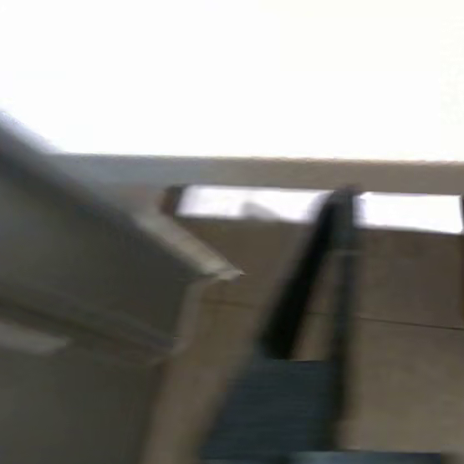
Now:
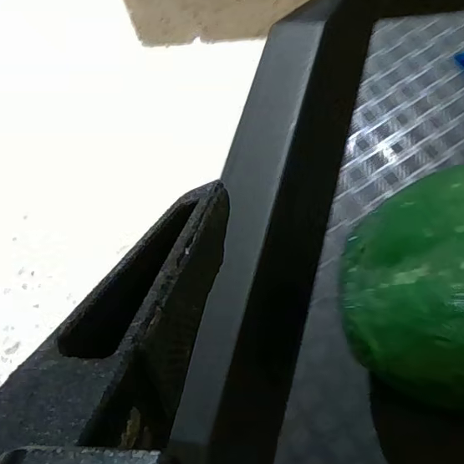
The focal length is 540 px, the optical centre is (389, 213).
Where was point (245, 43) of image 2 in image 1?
out of view
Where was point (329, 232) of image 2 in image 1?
out of view
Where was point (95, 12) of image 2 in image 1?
out of view
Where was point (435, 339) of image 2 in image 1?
out of view
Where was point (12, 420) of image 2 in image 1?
on the gripper
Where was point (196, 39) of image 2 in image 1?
out of view
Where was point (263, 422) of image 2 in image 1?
out of view
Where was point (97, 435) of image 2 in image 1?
on the gripper
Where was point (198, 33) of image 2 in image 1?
out of view
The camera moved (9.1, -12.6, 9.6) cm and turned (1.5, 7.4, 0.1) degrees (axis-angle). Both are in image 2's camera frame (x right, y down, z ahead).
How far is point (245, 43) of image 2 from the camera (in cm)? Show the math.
In image 1: out of view, so can't triangulate
Depth by eye ≈ 29.0 cm
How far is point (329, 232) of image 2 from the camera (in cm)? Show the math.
In image 1: out of view, so can't triangulate
Depth by eye ≈ 22.2 cm
